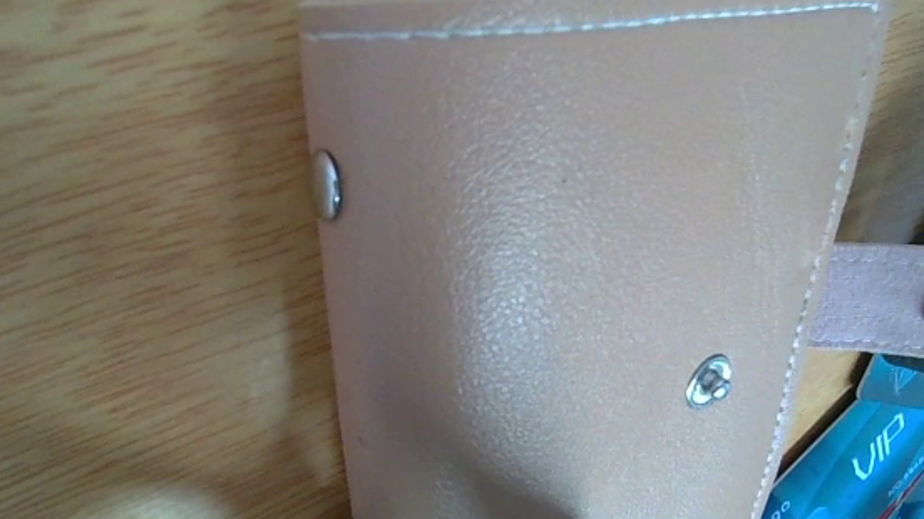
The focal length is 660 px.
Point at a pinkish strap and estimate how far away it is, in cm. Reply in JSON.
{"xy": [881, 297], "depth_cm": 11.6}
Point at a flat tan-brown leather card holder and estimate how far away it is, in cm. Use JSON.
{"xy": [576, 357], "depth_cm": 7.8}
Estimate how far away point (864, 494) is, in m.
0.180
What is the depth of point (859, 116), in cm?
8.9
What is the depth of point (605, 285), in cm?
7.5
